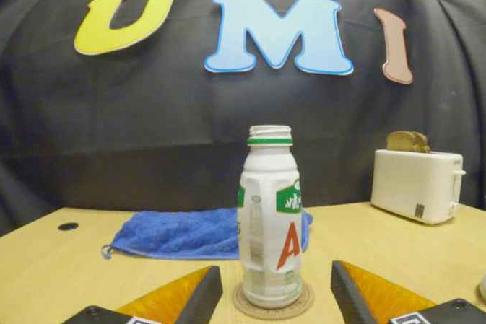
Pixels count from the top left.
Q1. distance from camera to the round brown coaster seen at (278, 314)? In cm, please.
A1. About 20.0 centimeters.

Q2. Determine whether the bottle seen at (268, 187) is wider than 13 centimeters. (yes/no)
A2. no

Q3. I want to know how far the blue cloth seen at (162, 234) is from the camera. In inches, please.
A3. I'd estimate 13.1 inches.

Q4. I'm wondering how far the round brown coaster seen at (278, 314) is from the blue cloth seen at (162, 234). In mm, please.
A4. Around 234 millimeters, point to point.

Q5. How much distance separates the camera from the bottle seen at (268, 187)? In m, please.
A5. About 0.182 meters.

